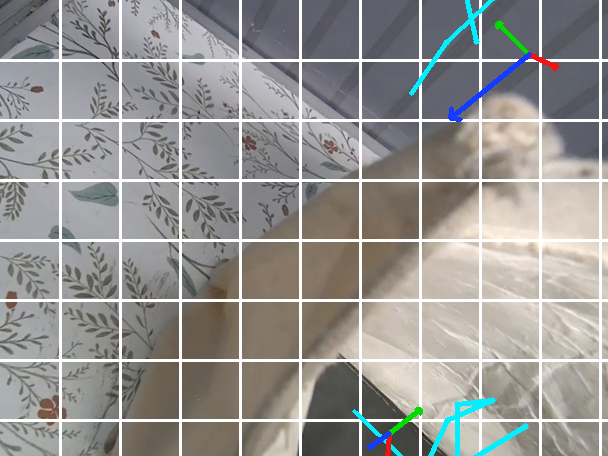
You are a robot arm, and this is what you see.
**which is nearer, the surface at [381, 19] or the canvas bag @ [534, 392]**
I'd say the canvas bag @ [534, 392].

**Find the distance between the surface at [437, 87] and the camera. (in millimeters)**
Looks like 450 mm.

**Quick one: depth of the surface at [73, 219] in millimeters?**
I'd estimate 256 mm.

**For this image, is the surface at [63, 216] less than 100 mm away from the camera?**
no

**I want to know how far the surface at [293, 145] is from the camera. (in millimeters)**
Around 402 mm.

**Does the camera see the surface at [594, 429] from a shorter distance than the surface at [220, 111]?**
yes

